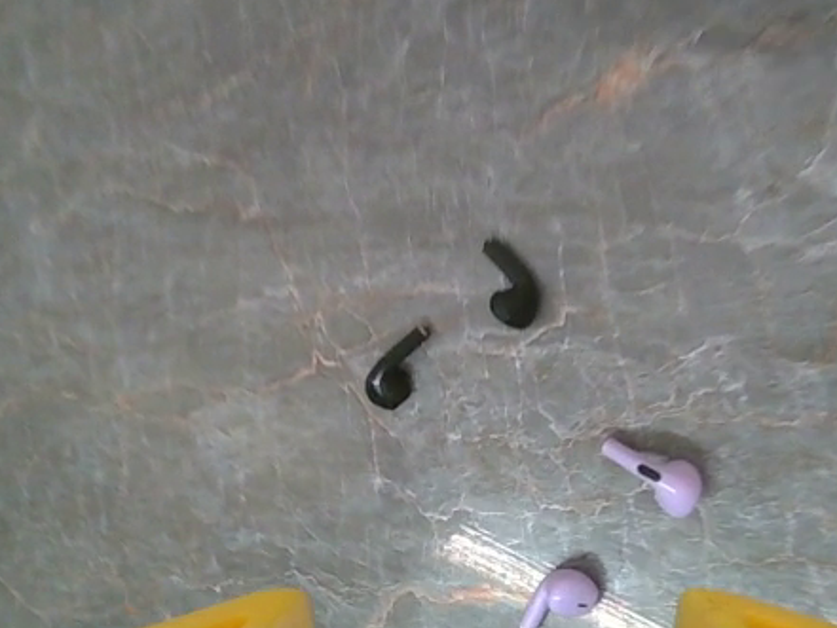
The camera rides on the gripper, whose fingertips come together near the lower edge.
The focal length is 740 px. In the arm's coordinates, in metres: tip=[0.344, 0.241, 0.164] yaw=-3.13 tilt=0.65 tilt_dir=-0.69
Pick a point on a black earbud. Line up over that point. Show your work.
Black earbud: pixel (517, 302)
Going straight down, the gripper lands at: (733, 441)
Error right in the picture ≈ -0.066 m
Error up in the picture ≈ 0.041 m
Picture right, in the arm's axes = (cos(yaw), sin(yaw)) = (cos(-3.13), sin(-3.13)) = (-1.000, -0.012)
Picture up, in the arm's axes = (-sin(yaw), cos(yaw)) = (0.012, -1.000)
Move = error right · picture right + error up · picture up = -0.066 · (-1.000, -0.012) + 0.041 · (0.012, -1.000) = (0.066, -0.040) m
New position = tip + move = (0.344, 0.241) + (0.066, -0.040) = (0.410, 0.201) m
Length of the move = √(0.066² + (-0.040)²) = 0.077 m
Lined up to begin with (within 0.02 m)? 0.077 ≥ 0.02, so no
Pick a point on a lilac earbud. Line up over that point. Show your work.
Lilac earbud: pixel (568, 594)
Going straight down, the gripper lands at: (733, 441)
Error right in the picture ≈ -0.048 m
Error up in the picture ≈ -0.052 m
Picture right, in the arm's axes = (cos(yaw), sin(yaw)) = (cos(-3.13), sin(-3.13)) = (-1.000, -0.012)
Picture up, in the arm's axes = (-sin(yaw), cos(yaw)) = (0.012, -1.000)
Move = error right · picture right + error up · picture up = -0.048 · (-1.000, -0.012) + (-0.052) · (0.012, -1.000) = (0.047, 0.053) m
New position = tip + move = (0.344, 0.241) + (0.047, 0.053) = (0.391, 0.294) m
Length of the move = √(0.047² + 0.053²) = 0.071 m
Lined up to begin with (within 0.02 m)? 0.071 ≥ 0.02, so no
